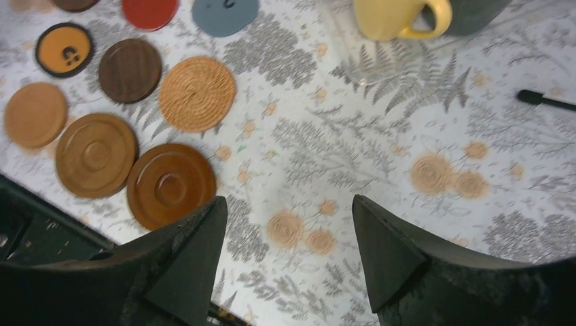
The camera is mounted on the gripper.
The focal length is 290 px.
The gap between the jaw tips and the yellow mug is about 24.0 cm.
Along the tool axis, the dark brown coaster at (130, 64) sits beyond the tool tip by 26.4 cm.
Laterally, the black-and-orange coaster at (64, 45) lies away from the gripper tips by 31.2 cm to the left.
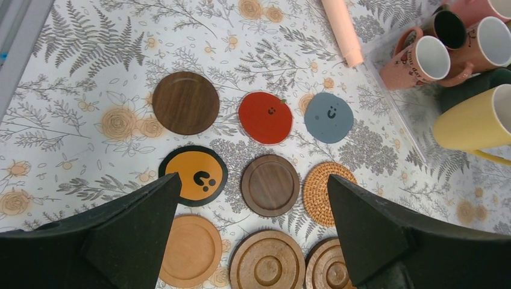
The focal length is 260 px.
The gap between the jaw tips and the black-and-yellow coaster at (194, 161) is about 21.9 cm.
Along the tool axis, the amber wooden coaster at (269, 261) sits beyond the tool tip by 2.8 cm.
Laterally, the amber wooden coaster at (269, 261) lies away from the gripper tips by 1.9 cm to the right.
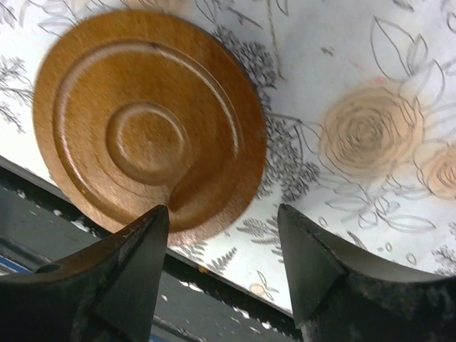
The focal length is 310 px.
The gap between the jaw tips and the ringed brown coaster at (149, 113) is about 5.7 cm.
